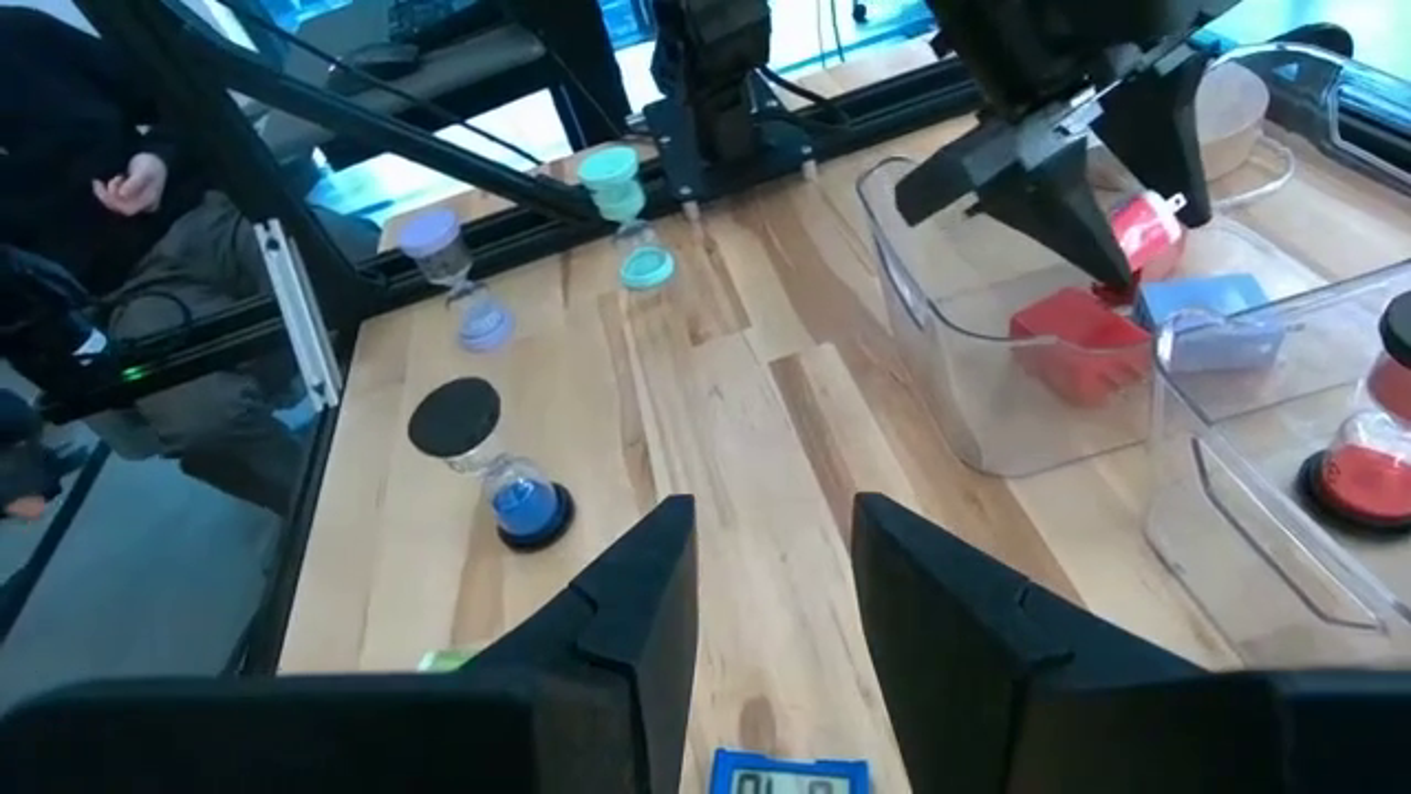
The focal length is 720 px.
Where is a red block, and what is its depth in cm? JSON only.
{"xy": [1081, 378], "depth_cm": 37.5}
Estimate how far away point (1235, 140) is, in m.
0.464
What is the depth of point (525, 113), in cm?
95.6
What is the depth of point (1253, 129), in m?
0.468
